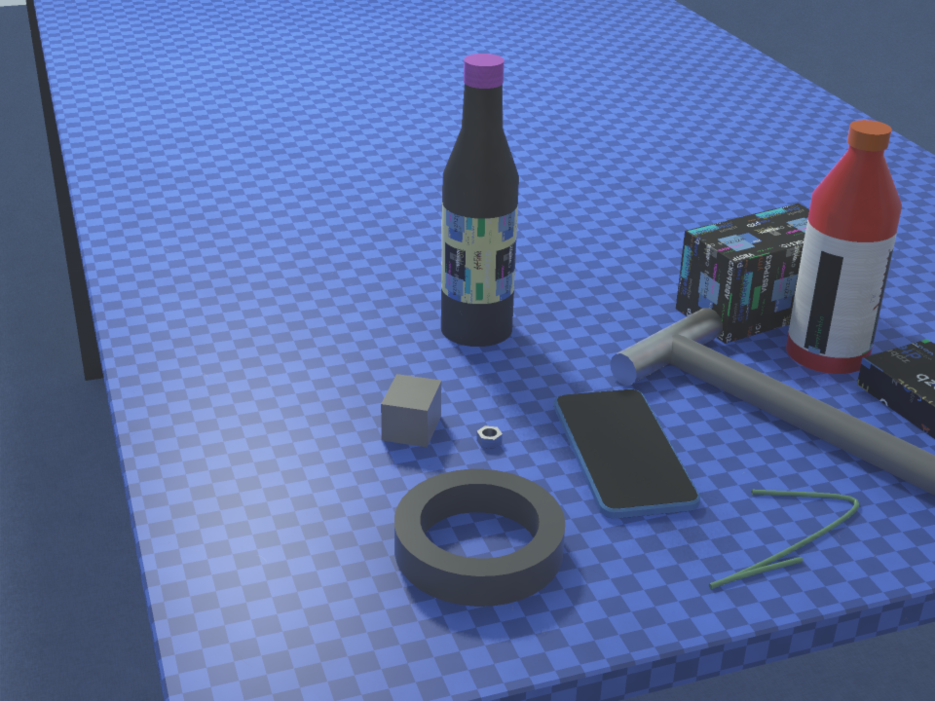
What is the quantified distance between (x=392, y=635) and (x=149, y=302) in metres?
0.462

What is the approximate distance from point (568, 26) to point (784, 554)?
3.781 feet

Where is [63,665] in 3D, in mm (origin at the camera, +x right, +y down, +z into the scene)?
(-613, 478, 1950)

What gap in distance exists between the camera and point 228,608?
0.778 m

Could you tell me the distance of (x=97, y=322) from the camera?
1.071 meters

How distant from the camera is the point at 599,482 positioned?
88.1cm

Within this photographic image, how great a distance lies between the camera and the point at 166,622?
0.766 meters

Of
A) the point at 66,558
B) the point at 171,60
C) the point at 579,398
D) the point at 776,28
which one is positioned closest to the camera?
the point at 579,398

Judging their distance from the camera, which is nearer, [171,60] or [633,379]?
[633,379]

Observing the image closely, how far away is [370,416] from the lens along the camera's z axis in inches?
37.77

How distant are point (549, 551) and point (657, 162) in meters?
0.704

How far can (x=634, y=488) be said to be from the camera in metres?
0.876

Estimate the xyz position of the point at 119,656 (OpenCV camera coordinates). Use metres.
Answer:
(-0.533, 0.469, 1.968)

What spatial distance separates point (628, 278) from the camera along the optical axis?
1.158 m

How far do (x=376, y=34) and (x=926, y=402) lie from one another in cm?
105.5

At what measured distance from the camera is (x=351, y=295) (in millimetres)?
1121

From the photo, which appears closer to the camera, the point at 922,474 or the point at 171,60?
the point at 922,474
